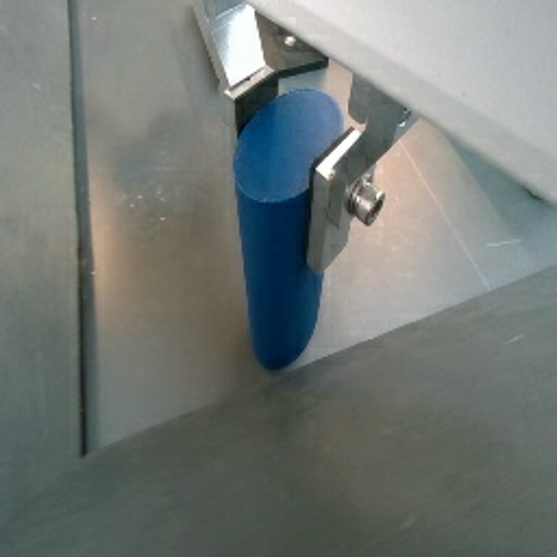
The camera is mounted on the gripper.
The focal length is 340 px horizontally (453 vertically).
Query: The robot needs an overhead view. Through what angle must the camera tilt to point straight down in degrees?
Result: 33
